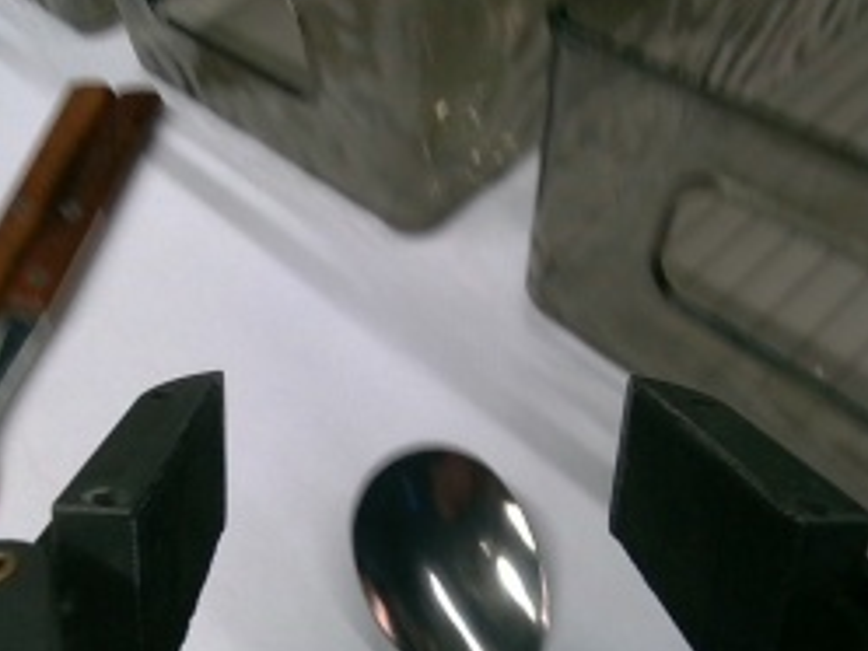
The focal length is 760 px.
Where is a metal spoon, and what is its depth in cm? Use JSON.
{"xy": [456, 572], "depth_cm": 15.0}
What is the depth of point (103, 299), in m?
0.219
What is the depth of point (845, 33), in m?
0.241
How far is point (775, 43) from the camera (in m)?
0.214
